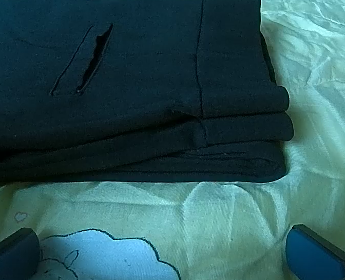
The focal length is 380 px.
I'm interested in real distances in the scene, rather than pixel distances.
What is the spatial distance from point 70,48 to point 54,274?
0.473 feet

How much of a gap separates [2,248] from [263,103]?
0.125 m

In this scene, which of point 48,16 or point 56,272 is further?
point 48,16

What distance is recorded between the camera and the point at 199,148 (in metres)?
0.174

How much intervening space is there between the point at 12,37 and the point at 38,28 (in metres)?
0.020

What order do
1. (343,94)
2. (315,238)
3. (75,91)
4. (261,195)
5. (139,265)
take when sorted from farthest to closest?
(343,94) → (75,91) → (261,195) → (139,265) → (315,238)

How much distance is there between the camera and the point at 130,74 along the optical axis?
20.1cm

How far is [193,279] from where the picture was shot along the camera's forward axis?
133mm

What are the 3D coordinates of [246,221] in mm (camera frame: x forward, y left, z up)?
(153, -30, -33)

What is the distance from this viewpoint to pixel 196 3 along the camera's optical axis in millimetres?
258

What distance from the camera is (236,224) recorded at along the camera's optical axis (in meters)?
0.152

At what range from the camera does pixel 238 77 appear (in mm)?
197

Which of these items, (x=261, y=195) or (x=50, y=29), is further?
(x=50, y=29)

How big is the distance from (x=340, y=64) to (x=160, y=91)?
0.524ft

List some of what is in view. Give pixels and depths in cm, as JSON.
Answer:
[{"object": "pocket slit", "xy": [85, 60], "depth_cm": 21.6}]

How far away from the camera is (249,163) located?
0.172 metres

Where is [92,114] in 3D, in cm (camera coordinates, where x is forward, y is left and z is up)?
(17.2, 3.7, 1.2)

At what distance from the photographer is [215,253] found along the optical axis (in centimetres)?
14.2
